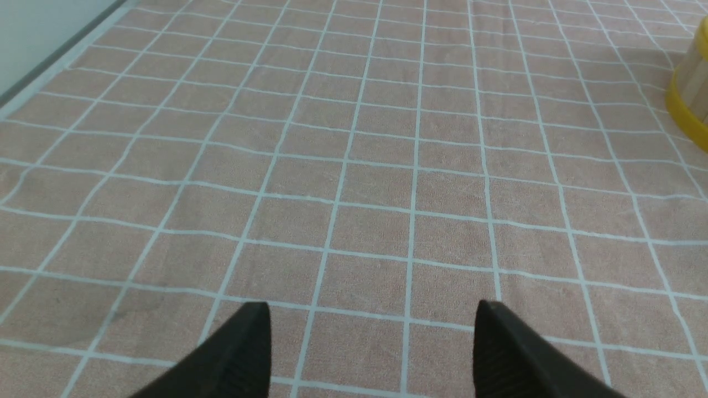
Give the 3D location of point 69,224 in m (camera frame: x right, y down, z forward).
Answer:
(-0.160, 0.011, 0.279)

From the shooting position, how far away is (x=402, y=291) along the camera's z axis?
26.3 cm

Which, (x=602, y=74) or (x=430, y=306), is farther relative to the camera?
(x=602, y=74)

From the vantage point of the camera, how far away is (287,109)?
0.379 metres

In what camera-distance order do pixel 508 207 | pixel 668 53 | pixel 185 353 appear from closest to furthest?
pixel 185 353
pixel 508 207
pixel 668 53

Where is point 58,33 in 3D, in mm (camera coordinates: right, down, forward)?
(-258, -148, 432)

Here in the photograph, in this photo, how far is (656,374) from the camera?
0.240 meters

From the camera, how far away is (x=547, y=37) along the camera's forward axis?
1.674 feet

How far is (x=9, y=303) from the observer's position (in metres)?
0.240

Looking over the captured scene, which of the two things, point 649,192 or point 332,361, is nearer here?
point 332,361

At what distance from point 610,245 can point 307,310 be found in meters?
0.186

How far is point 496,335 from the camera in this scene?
0.346 ft

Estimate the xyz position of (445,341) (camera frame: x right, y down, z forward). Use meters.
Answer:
(0.043, 0.067, 0.244)

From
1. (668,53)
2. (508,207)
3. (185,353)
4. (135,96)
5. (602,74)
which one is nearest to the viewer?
(185,353)

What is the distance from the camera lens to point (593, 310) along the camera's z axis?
0.265 m

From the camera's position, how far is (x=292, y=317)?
24.6 cm

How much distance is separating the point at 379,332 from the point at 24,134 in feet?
0.890

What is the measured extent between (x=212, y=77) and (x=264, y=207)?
0.159m

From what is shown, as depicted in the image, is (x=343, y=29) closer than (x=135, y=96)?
No

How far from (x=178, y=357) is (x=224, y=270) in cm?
5.2

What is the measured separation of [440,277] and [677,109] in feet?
0.932

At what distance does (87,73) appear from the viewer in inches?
15.50

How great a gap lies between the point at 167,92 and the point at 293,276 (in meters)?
0.204
